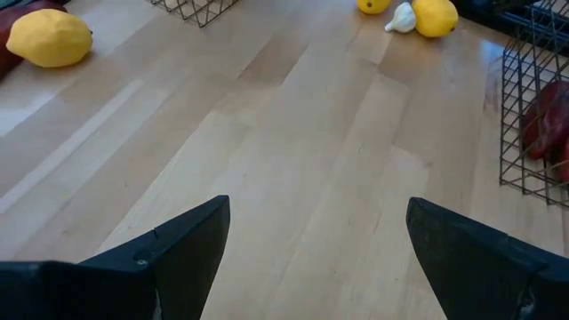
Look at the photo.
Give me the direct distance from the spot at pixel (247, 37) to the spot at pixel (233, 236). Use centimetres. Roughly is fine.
25
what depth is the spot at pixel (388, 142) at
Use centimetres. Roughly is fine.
31
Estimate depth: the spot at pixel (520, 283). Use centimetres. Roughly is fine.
6
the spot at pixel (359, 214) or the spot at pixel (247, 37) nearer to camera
spot at pixel (359, 214)
